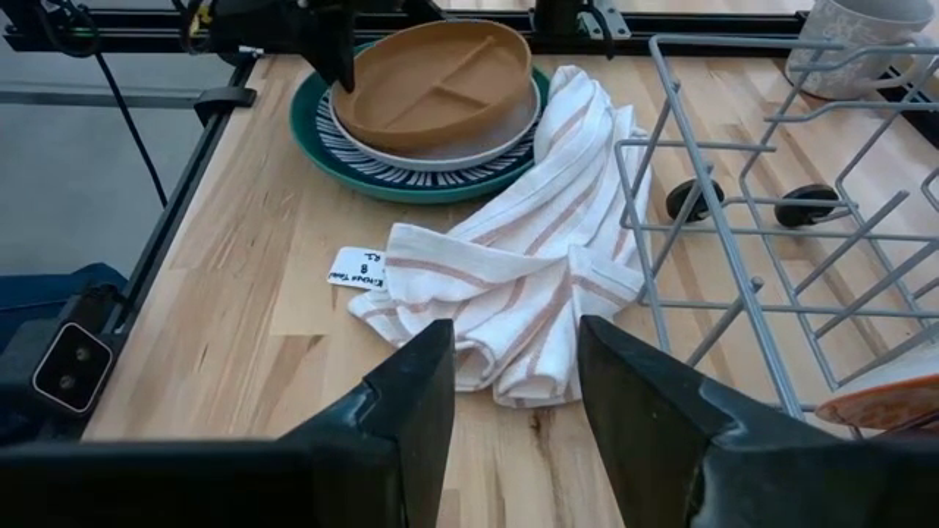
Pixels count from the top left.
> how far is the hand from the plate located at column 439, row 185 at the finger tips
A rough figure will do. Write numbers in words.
eleven inches
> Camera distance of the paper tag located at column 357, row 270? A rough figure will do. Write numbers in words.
fourteen inches
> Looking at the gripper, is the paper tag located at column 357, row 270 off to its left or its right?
left
